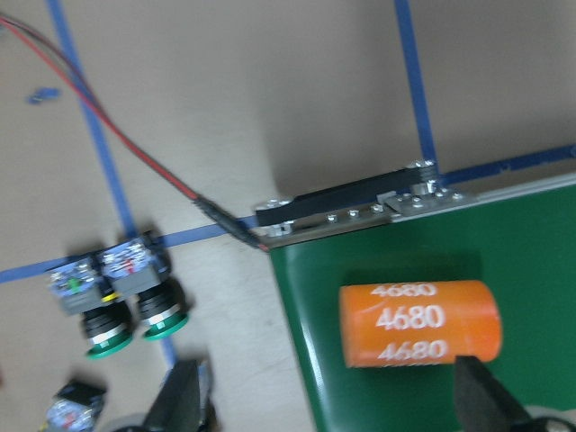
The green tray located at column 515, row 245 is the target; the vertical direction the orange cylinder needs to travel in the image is up.
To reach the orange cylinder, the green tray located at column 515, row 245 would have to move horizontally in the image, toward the left.
